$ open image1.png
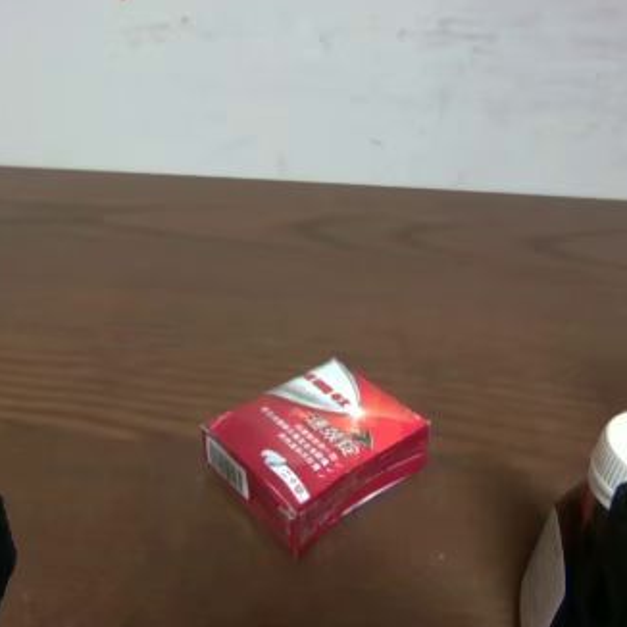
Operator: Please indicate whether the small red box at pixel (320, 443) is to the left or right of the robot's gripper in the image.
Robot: Right.
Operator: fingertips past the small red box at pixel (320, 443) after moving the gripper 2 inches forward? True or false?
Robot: False.
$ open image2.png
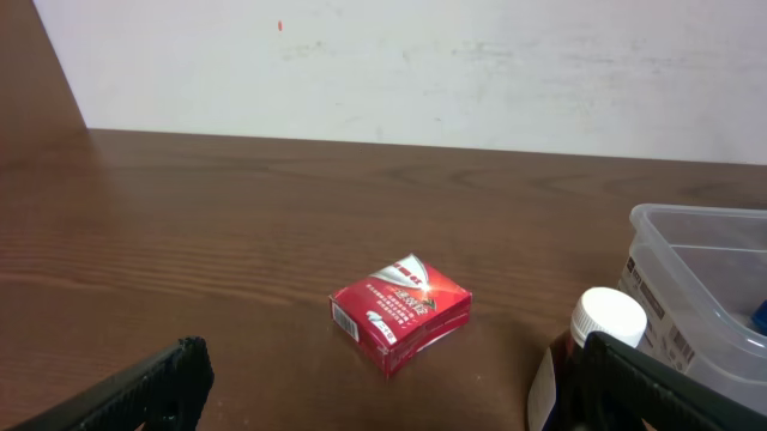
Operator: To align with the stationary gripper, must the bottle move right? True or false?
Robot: False.
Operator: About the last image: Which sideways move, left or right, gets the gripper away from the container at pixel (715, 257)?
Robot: Left.
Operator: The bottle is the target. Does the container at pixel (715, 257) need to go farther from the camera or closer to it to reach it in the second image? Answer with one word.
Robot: Closer.
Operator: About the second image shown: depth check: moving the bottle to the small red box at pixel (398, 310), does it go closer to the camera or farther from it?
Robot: Farther.
